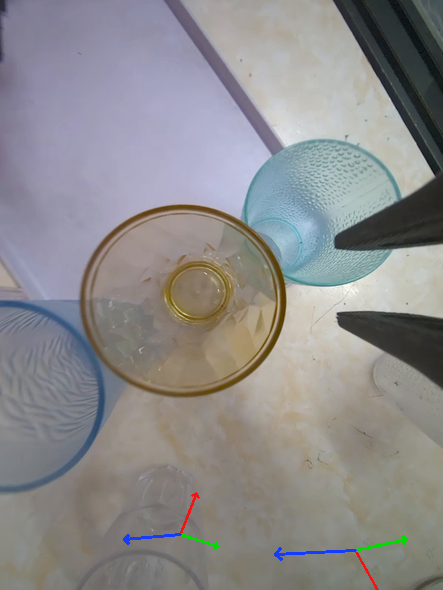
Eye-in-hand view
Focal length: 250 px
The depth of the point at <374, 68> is 24.3 cm.
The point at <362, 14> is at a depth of 24.0 cm.
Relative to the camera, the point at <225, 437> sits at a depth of 25.5 cm.
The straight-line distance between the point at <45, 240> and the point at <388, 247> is 26.5 cm.
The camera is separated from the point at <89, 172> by 23.4 cm.
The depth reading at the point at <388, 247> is 9.1 cm.
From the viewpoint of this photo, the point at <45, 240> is 23.5 cm away.
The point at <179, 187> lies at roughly 23.8 cm from the camera.
